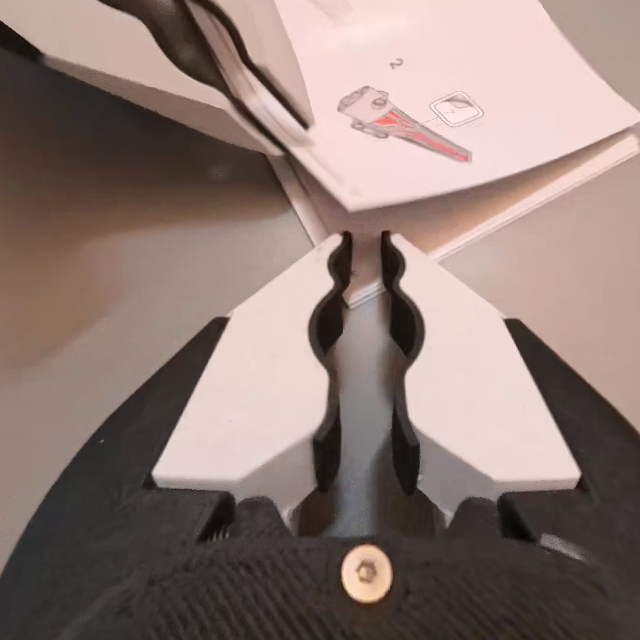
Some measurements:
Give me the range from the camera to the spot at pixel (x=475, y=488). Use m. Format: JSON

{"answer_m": 0.066}

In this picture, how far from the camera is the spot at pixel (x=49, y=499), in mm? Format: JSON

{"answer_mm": 68}

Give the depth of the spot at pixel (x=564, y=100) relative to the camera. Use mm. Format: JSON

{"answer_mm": 152}

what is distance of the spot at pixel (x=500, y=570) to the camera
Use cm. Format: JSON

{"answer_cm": 5.1}

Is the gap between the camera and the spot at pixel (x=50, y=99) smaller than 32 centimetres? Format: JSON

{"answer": true}

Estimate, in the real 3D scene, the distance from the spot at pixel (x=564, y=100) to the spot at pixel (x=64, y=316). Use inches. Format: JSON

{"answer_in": 8.0}

